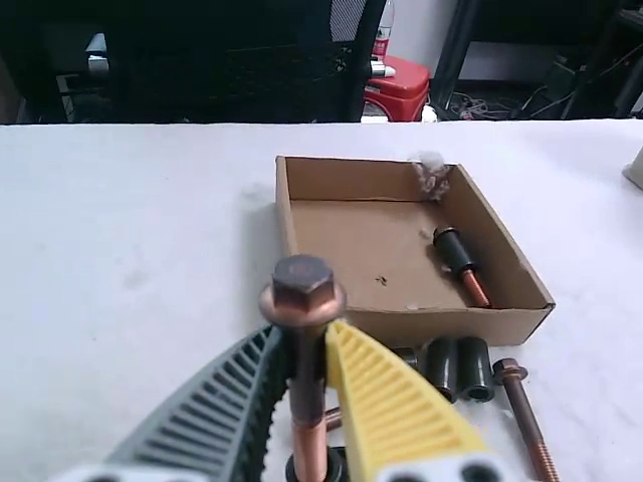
### Give the depth of the copper bolt at x=301, y=297 relative to the camera. Roughly is fine. Say it as you would aloud.
eleven centimetres

### The spot at x=555, y=377 and the spot at x=620, y=330: which of them is farther from the lens?
the spot at x=620, y=330

### Tell me which of the spot at x=510, y=21 and the spot at x=203, y=233 sits nearer to the lens.
the spot at x=203, y=233

